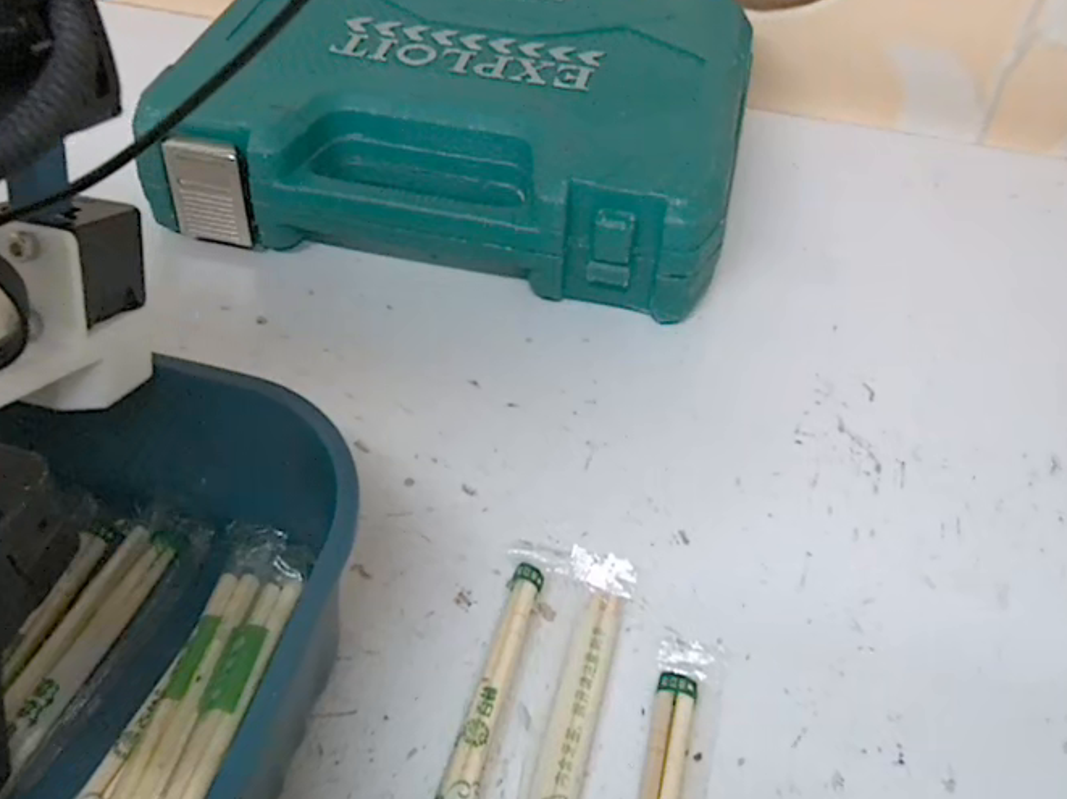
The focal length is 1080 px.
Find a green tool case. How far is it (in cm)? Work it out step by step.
Location: (494, 120)
Endpoints: (238, 77), (732, 166)
Size in the image = sqrt((732 - 238)**2 + (166 - 77)**2) = 502 px
Real size ~ 21.3 cm
Depth = focal length * real size / size in the image = 1080 * 21.3 / 502 = 45.8 cm
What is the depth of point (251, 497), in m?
0.34
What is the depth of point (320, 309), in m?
0.45
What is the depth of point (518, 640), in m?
0.33
